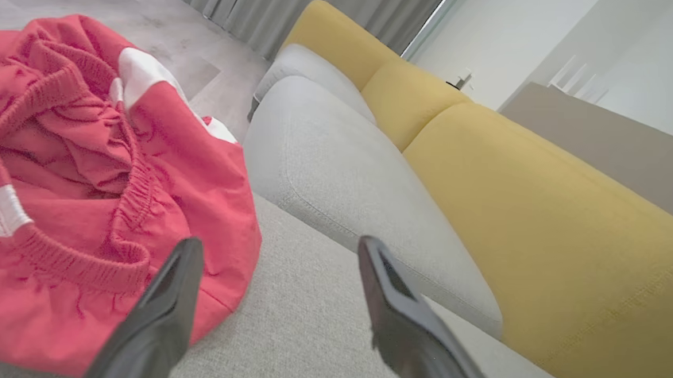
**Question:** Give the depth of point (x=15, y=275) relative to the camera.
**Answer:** Approx. 144 mm.

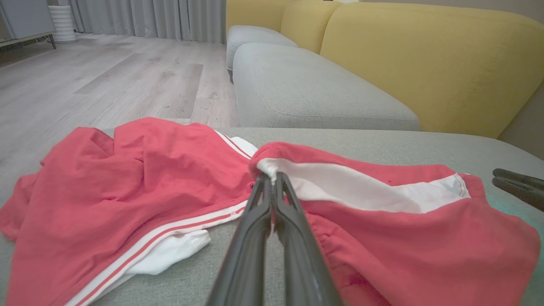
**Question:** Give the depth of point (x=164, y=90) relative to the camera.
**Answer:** Approx. 1415 mm.

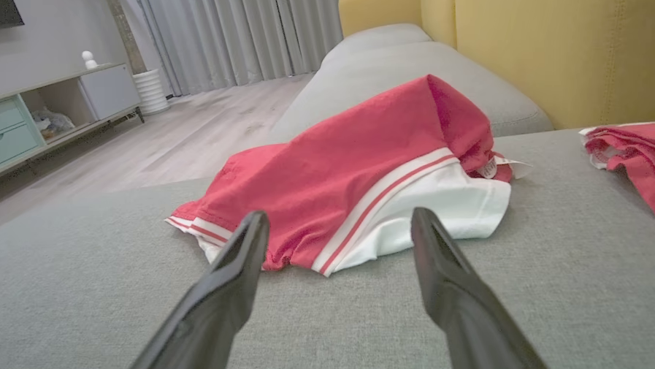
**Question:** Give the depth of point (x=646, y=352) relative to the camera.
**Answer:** Approx. 169 mm.

